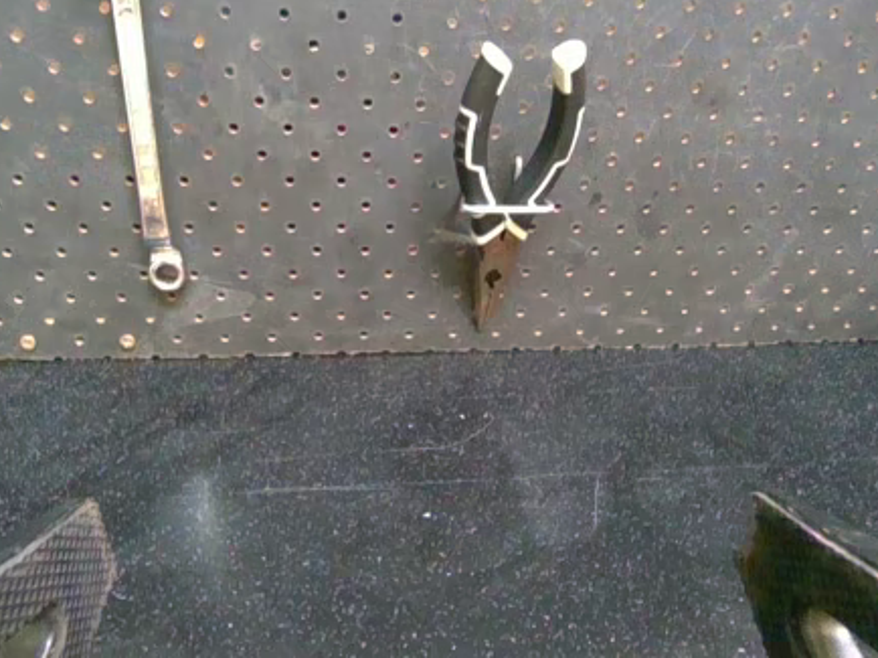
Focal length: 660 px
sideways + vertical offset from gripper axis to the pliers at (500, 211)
right: 2.9 cm, down: 3.0 cm

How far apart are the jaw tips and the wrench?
around 27.7 cm

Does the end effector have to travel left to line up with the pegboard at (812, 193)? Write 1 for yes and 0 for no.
0

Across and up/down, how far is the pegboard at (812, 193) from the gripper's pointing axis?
right: 20.9 cm, down: 3.9 cm

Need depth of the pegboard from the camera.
around 36.9 cm

